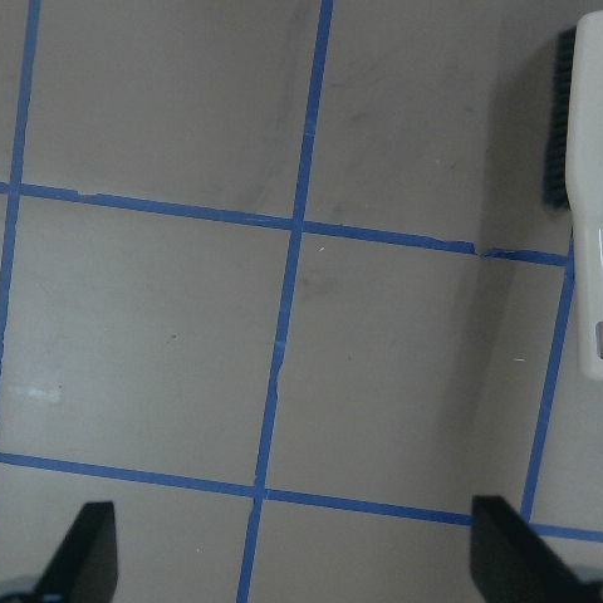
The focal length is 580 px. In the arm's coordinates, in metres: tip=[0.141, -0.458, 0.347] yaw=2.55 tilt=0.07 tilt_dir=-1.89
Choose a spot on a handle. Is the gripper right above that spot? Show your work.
Handle: pixel (592, 251)
Where the gripper would land: (271, 358)
Offset right in the image ~ 0.246 m
Offset up in the image ~ 0.086 m
Image right, in the arm's axes = (cos(yaw), sin(yaw)) = (cos(2.55), sin(2.55)) = (-0.830, 0.558)
Image up, in the arm's axes = (-sin(yaw), cos(yaw)) = (-0.558, -0.830)
Move = offset right * image right + offset up * image up = 0.246 * (-0.830, 0.558) + 0.086 * (-0.558, -0.830) = (-0.252, 0.066) m
Target = tip + move = (0.141, -0.458) + (-0.252, 0.066) = (-0.111, -0.392) m
Length of the move = sqrt((-0.252)**2 + 0.066**2) = 0.260 m
Lined up (within 0.02 m)? 0.260 >= 0.02, so no
